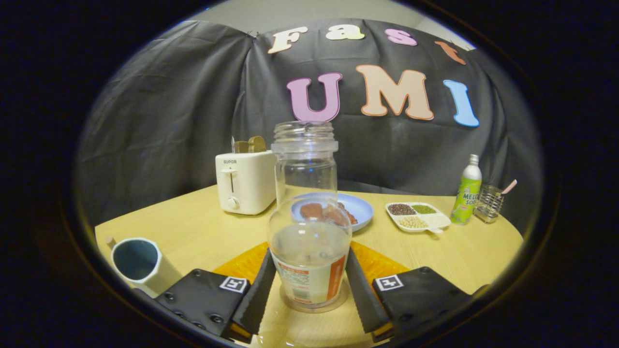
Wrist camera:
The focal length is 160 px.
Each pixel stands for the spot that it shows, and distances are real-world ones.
Between pixel <193, 121> and pixel <357, 189>, what's the distance? Tell me briefly.
Answer: As the crow flies, pixel <193, 121> to pixel <357, 189> is 34.9 inches.
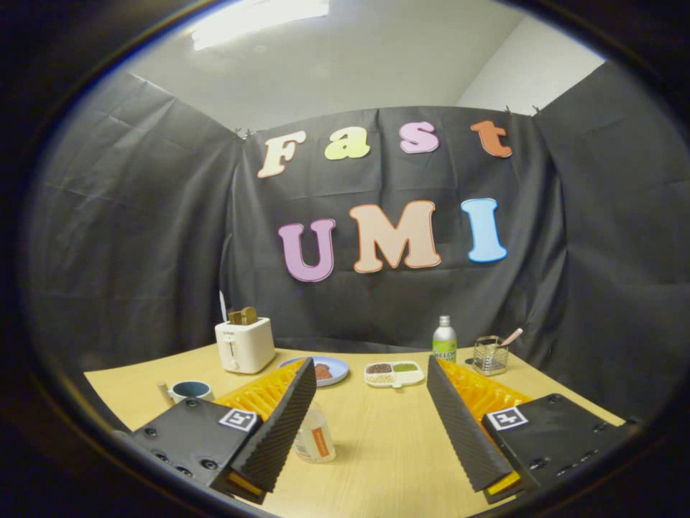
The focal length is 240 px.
Between pixel <396, 358> and pixel <389, 119>, what's the distance? Tell me briefly.
Answer: As the crow flies, pixel <396, 358> to pixel <389, 119> is 51.7 inches.
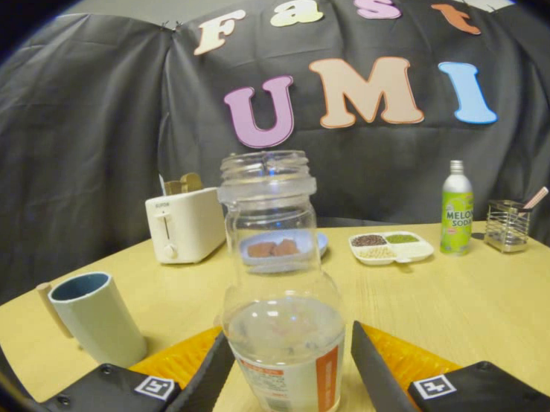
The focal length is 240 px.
Between pixel <173, 331> and pixel <399, 380>, what's the distance? Tell me briefly.
Answer: As the crow flies, pixel <173, 331> to pixel <399, 380> is 10.7 inches.
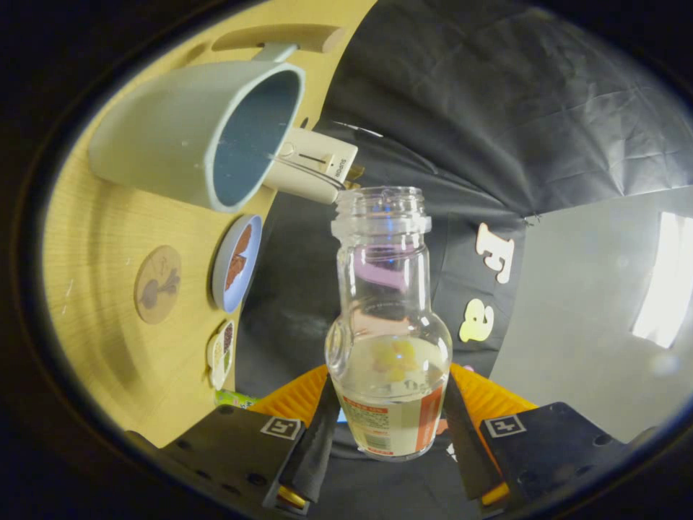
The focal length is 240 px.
Between pixel <316, 272> and pixel <565, 191>, what's the distance? Tell me briefly.
Answer: As the crow flies, pixel <316, 272> to pixel <565, 191> is 53.8 inches.
